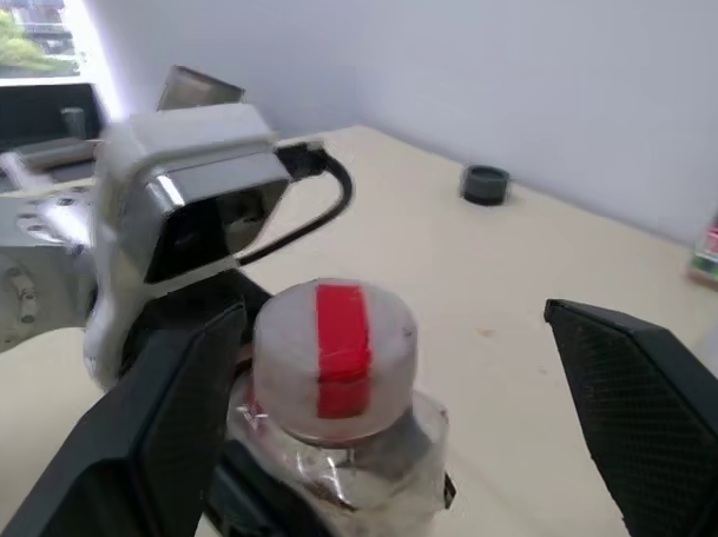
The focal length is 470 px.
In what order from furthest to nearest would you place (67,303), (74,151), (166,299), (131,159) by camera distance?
(74,151) > (67,303) > (166,299) > (131,159)

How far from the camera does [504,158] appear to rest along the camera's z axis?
0.661 metres

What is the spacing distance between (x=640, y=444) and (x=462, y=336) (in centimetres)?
30.3

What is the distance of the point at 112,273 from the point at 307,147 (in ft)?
0.243

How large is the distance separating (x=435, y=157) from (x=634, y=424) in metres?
0.682

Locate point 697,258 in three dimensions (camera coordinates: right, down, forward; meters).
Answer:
(0.327, -0.010, 0.451)

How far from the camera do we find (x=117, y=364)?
16.3 centimetres

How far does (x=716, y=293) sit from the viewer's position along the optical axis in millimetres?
448

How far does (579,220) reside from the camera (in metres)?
0.564

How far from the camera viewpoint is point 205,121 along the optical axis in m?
0.125

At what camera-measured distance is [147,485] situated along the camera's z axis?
0.196ft

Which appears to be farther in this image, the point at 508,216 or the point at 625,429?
the point at 508,216

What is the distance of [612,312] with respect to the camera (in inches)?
3.49

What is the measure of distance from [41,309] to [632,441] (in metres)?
0.213

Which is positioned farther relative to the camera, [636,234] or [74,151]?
[74,151]

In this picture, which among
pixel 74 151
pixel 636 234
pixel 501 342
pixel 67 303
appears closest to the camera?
pixel 67 303

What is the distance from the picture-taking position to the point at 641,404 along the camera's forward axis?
7.2cm

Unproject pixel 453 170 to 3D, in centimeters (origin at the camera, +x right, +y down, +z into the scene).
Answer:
(13.7, -14.3, 68.2)

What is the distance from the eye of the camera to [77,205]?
0.652 ft

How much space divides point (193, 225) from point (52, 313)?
11.9 centimetres

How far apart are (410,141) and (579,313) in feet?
2.352

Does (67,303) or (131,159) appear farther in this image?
(67,303)

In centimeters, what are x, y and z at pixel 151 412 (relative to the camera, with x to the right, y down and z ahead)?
(-2.8, 2.0, 6.2)
